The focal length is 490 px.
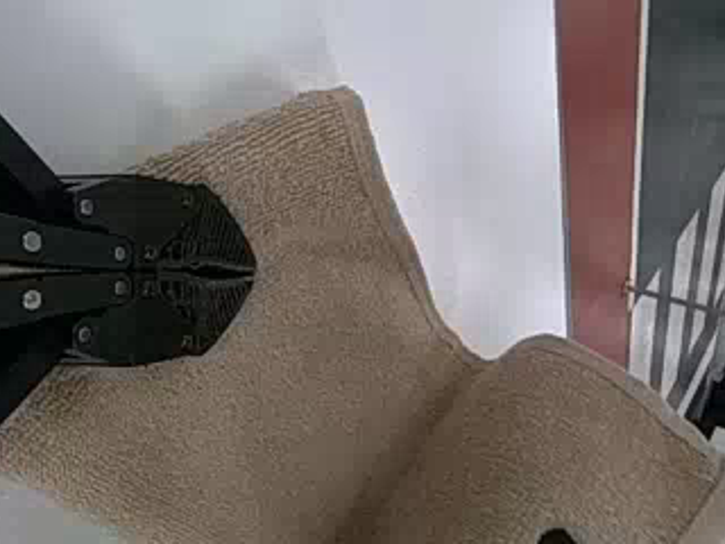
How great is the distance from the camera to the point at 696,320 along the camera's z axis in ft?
12.943

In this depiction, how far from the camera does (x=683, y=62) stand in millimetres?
2460

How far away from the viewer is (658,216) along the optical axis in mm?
2770

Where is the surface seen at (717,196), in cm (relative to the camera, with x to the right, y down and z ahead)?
(266.4, -57.2, 346.8)

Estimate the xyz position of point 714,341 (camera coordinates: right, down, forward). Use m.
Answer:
(3.532, 0.694, 4.636)

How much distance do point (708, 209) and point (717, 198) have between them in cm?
18.4

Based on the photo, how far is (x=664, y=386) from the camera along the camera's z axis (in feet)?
12.290

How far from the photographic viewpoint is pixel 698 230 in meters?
3.364

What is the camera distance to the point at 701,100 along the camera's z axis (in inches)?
109.79

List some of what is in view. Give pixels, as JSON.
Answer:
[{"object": "hem", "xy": [393, 209]}]

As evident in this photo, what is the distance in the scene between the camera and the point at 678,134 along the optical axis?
2.691m

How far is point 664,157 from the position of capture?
2.623m

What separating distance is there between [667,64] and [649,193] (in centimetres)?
66.8

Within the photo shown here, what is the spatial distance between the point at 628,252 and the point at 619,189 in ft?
1.451
